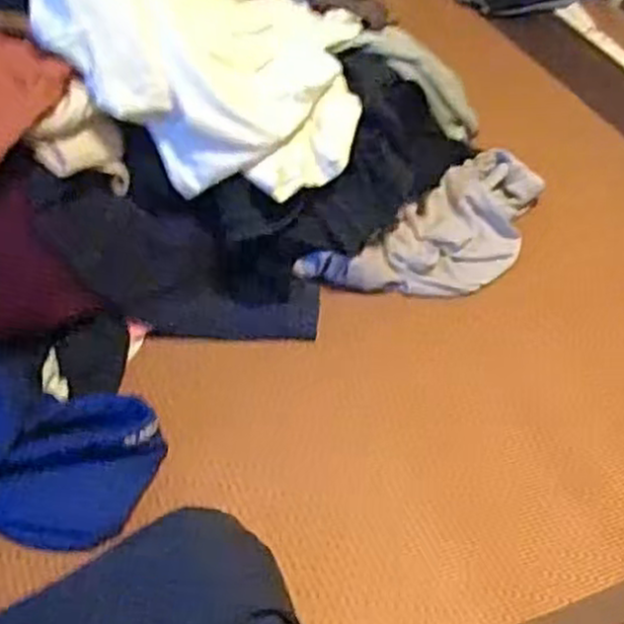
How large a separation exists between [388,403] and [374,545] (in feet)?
0.637

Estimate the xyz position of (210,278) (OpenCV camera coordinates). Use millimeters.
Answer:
(-120, -36, 930)

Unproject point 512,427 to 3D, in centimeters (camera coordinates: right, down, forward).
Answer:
(23.4, 13.3, 82.1)

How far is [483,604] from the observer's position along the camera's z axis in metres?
0.662

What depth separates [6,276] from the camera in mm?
839

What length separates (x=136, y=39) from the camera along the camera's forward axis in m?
0.799

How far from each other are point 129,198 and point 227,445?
0.307 m

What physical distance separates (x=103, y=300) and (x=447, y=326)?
0.420 meters

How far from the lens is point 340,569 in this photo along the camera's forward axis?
2.265ft

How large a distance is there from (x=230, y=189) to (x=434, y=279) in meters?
0.290

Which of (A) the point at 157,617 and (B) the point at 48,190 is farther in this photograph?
(B) the point at 48,190

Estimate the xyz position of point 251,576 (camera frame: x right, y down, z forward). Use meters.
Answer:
(-0.046, 0.204, 0.551)

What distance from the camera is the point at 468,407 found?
848mm

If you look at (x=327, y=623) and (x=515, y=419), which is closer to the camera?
(x=327, y=623)

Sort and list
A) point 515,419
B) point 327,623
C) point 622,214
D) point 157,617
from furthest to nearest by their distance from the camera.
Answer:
point 622,214
point 515,419
point 327,623
point 157,617

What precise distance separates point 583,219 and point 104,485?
1.122 m

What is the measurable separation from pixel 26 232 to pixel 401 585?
1.795 ft

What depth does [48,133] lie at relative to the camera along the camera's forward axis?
2.651ft

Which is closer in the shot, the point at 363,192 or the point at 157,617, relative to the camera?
the point at 157,617

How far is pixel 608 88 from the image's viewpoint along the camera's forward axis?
150.2 cm

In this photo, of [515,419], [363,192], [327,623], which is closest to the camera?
[327,623]

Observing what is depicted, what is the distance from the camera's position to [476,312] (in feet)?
3.127

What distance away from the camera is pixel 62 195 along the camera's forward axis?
0.861m
